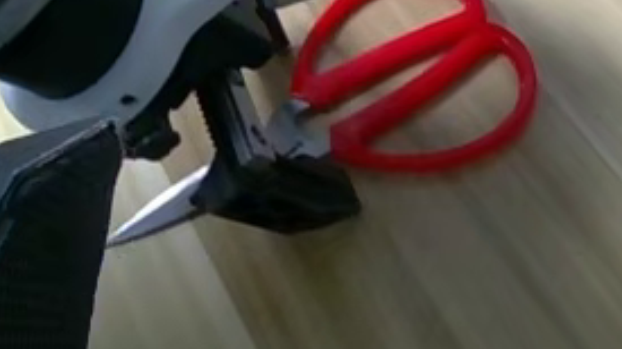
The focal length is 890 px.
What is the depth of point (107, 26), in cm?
22.5
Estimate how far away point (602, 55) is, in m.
0.33
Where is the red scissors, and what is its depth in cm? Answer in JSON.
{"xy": [467, 37], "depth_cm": 33.9}
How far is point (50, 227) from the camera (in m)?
0.08
